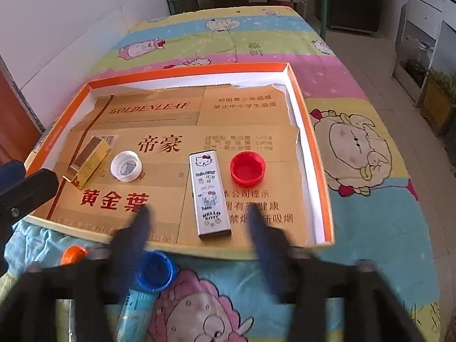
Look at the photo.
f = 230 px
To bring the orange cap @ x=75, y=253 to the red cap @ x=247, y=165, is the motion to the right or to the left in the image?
right

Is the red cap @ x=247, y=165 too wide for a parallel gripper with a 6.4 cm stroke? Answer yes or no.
no

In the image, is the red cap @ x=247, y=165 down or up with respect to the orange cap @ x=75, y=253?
up

